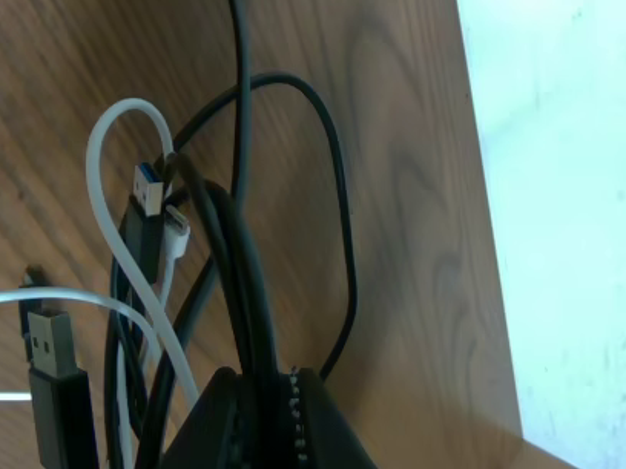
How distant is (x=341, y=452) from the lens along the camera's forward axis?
65 mm

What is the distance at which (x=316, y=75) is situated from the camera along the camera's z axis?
0.289 m

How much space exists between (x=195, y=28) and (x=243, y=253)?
0.549ft

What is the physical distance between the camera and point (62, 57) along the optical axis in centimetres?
18.5

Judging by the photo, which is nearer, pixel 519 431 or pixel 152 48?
pixel 152 48

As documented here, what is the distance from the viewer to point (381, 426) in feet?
1.577

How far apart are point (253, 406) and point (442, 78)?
1.155ft

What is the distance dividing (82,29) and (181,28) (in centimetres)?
4.6

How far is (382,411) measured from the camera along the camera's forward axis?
471mm

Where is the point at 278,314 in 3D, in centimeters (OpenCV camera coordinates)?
(-2.3, 5.2, 32.4)

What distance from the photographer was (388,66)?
0.334m

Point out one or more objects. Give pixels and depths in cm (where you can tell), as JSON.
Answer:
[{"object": "black plug", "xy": [57, 367], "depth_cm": 14.5}, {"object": "black cord", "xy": [252, 252]}]

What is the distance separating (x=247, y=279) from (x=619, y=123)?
361mm

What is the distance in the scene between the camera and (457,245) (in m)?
0.486

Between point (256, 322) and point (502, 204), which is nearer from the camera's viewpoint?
point (256, 322)

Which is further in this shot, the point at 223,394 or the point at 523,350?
the point at 523,350

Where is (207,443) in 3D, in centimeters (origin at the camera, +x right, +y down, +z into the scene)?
(-1.4, 2.8, 6.5)

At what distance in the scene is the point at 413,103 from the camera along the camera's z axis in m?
0.365
